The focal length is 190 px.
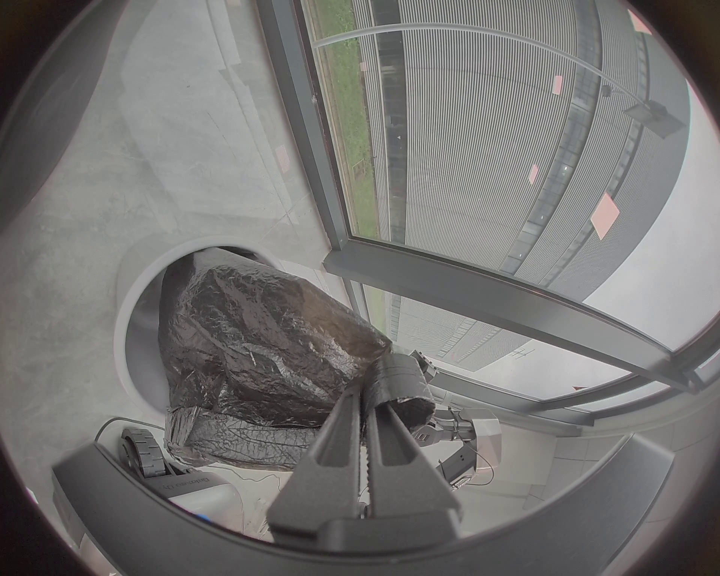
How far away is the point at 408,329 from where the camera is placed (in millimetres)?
1293

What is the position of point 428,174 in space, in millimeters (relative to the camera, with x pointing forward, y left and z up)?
(462, -184, 307)

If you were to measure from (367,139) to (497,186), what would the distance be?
14.22 inches

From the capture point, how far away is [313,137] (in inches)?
16.89

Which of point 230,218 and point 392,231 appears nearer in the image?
point 230,218

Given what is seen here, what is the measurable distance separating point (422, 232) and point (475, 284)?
254 mm

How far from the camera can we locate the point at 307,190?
546 millimetres

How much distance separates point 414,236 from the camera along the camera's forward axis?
0.657 meters

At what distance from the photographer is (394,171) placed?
0.498 metres

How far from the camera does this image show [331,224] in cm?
66.2

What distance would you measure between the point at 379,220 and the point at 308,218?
0.249m

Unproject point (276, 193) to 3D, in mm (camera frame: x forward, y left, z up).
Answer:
(452, 217, 248)

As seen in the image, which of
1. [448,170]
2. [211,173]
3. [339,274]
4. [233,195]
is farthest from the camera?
[339,274]

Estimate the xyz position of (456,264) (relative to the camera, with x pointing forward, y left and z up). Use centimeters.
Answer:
(65.0, -34.8, 8.8)

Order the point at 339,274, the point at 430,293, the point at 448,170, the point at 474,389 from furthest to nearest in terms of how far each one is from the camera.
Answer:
the point at 474,389, the point at 339,274, the point at 430,293, the point at 448,170

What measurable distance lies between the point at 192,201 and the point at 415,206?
1.880ft

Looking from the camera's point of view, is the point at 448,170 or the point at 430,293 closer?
the point at 448,170

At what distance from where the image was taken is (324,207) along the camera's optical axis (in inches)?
23.76

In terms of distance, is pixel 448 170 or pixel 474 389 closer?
pixel 448 170

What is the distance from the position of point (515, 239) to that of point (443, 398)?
6.172ft

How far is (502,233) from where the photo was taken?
0.488 m

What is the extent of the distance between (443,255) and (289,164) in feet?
1.896

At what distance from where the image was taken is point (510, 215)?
0.433 m
